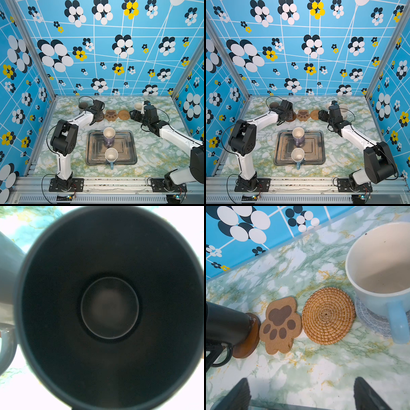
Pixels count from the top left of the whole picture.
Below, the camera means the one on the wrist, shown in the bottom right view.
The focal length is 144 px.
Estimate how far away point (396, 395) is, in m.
0.191
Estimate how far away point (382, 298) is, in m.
0.142
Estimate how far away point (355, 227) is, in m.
0.322
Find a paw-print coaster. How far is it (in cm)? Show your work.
Pixel: (281, 325)
Edge pixels: (276, 299), (283, 353)
Span in the image = √((283 − 276)² + (353 − 299)²) = 54 px
Physical span ≈ 12.2 cm
Depth = focal length × physical span ÷ span in the image = 144 × 12.2 ÷ 54 = 32.5 cm
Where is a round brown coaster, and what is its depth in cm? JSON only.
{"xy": [246, 342], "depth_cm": 35.6}
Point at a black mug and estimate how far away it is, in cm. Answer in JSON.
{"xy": [218, 322], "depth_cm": 29.4}
